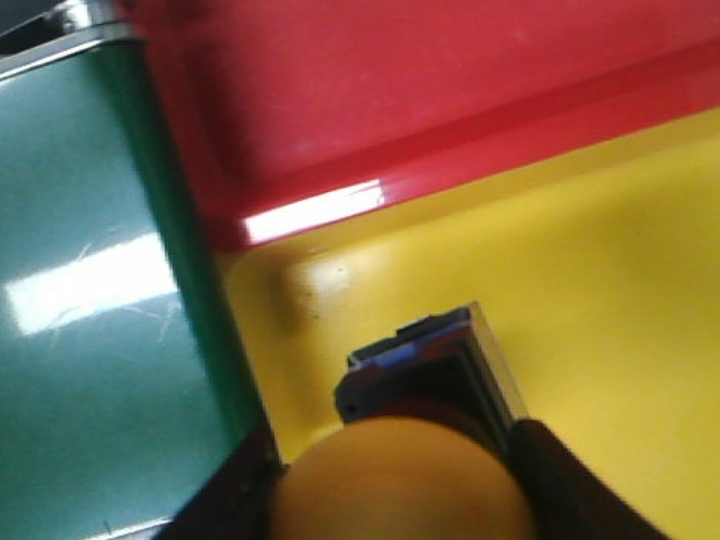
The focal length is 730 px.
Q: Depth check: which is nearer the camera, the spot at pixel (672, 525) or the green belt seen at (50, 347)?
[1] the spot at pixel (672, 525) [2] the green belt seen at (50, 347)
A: 2
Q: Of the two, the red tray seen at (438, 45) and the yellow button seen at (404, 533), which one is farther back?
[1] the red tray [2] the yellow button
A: 1
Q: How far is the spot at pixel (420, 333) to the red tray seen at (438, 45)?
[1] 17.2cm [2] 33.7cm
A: 1
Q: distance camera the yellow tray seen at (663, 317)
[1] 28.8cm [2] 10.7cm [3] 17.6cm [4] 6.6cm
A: 1
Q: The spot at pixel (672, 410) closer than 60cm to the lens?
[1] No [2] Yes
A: 2
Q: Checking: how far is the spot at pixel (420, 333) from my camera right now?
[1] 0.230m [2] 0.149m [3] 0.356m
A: 2
